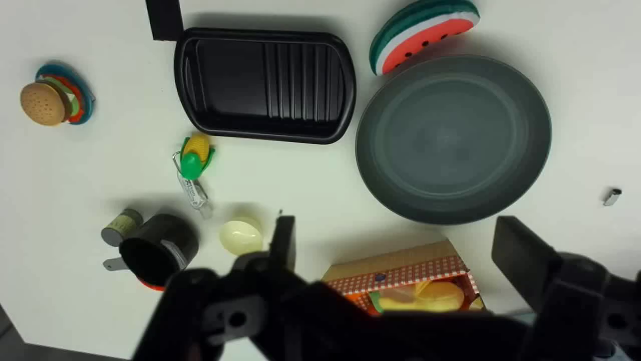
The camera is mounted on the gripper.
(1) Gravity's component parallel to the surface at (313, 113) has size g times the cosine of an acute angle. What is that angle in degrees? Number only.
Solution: 89
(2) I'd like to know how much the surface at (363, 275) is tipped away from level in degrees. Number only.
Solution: 79
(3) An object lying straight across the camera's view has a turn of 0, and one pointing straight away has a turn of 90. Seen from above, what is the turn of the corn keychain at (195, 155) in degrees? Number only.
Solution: 79
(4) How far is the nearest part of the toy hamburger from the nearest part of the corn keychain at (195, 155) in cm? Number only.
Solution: 14
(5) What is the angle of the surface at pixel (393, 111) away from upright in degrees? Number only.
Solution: 73
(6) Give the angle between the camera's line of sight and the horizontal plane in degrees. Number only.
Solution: 58
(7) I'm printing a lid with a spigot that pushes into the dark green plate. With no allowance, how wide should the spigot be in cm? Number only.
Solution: 23
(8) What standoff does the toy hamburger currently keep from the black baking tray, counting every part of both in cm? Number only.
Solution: 17
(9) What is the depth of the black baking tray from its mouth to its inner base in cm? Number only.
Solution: 3
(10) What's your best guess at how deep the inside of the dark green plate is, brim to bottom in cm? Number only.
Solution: 3
